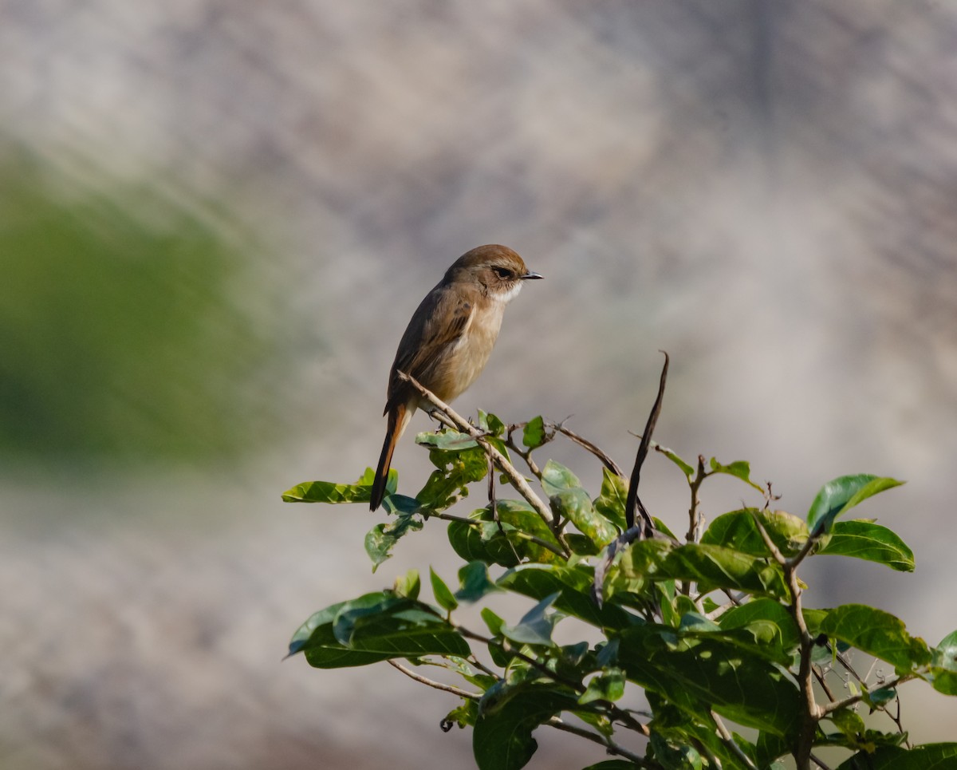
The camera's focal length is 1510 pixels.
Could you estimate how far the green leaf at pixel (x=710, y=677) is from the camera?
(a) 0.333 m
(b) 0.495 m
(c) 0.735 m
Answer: c
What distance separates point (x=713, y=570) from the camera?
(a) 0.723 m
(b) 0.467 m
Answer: a
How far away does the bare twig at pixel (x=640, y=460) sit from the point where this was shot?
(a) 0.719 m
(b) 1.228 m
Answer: a
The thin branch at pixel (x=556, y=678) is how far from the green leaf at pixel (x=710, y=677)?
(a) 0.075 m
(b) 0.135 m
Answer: a
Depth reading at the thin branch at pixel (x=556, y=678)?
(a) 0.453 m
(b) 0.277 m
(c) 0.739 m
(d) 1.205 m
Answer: c
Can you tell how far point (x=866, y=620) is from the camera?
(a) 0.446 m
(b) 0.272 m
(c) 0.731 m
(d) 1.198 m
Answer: c
